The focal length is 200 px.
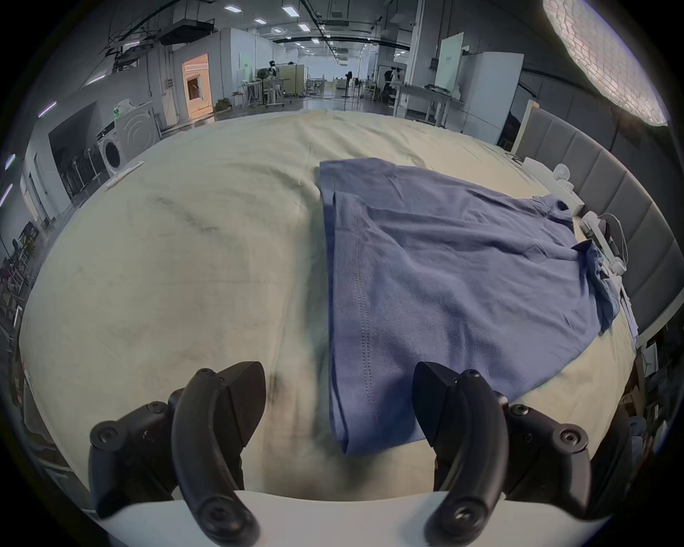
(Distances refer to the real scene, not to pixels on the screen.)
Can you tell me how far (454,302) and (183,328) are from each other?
20.5 cm

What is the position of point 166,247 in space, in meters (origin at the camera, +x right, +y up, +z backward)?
(-0.179, 0.028, -0.154)

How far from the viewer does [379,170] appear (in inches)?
9.71

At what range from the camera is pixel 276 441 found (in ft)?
0.260

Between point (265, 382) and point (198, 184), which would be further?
point (198, 184)

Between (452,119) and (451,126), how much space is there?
0.144 metres

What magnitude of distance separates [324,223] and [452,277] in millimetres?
117

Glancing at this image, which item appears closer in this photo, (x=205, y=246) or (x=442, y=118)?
(x=205, y=246)

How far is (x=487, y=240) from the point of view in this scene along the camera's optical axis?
0.572ft

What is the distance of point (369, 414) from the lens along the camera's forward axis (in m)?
0.107

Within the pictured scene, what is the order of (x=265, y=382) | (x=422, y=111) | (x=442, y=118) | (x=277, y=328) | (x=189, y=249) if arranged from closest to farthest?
(x=265, y=382), (x=277, y=328), (x=189, y=249), (x=442, y=118), (x=422, y=111)

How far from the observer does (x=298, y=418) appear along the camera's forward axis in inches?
3.49

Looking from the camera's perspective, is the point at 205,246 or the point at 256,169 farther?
the point at 256,169

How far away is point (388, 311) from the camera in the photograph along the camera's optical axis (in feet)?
0.477

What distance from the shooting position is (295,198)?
0.670 ft

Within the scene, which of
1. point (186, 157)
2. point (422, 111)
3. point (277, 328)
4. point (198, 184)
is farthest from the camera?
point (422, 111)

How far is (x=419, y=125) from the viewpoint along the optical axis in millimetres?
613

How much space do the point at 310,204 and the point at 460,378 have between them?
0.638 feet

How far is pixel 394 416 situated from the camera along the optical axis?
0.349 ft

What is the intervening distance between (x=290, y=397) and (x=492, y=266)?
197mm

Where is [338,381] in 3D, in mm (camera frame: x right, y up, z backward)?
(-2, -60, -103)

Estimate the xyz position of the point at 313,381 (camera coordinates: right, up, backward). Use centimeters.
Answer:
(-1.6, -6.0, -10.2)

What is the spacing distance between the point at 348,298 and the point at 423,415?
8.9cm
